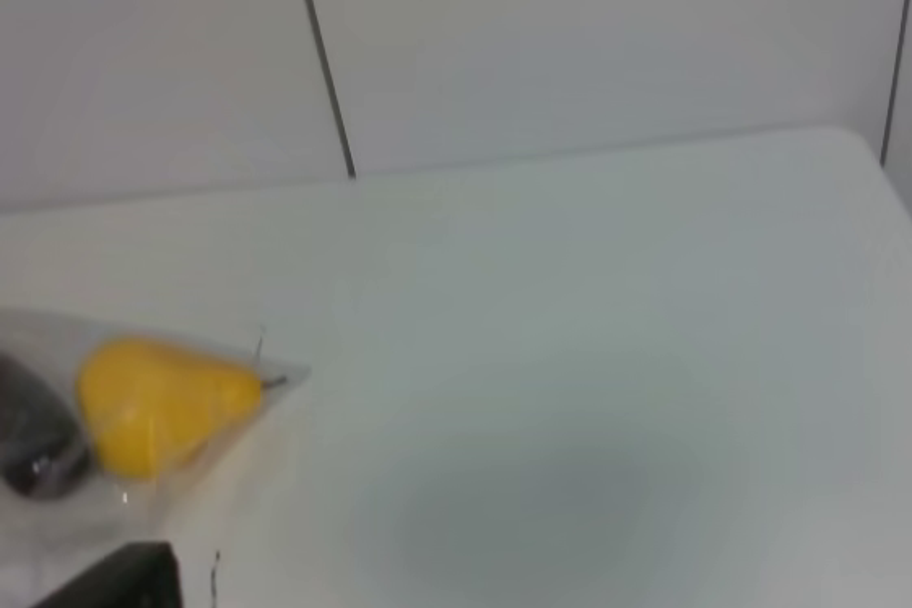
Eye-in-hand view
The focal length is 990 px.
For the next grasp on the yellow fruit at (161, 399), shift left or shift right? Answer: Left
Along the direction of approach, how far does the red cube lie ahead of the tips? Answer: No red cube visible
